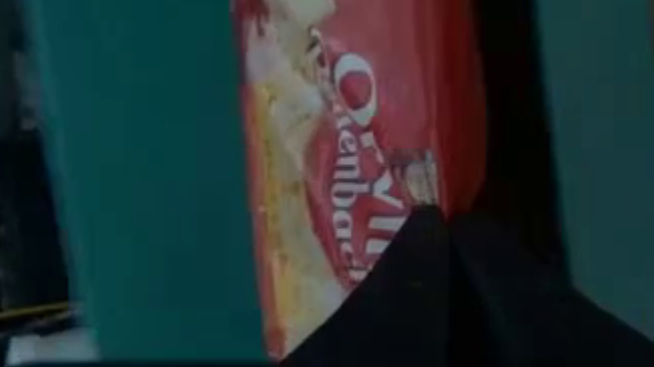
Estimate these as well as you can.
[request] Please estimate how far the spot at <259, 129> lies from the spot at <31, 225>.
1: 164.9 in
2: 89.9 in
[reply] 2
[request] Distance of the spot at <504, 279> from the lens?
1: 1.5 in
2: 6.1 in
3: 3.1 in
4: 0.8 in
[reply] 3
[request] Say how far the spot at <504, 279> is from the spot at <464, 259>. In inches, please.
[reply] 0.3 in
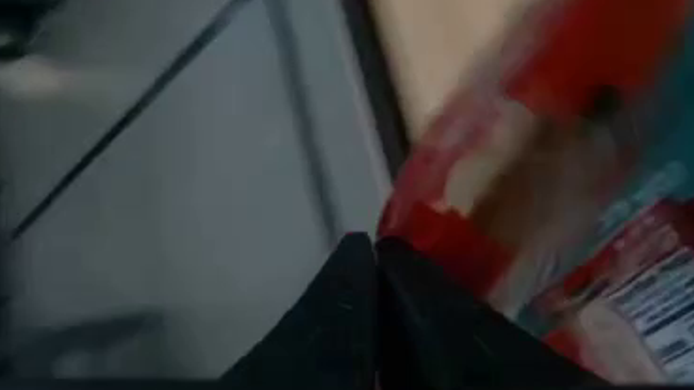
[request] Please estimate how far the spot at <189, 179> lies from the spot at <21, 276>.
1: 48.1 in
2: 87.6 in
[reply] 2
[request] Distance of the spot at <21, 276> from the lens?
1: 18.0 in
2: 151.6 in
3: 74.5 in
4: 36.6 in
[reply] 2
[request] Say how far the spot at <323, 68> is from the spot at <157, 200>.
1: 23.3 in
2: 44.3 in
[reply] 2
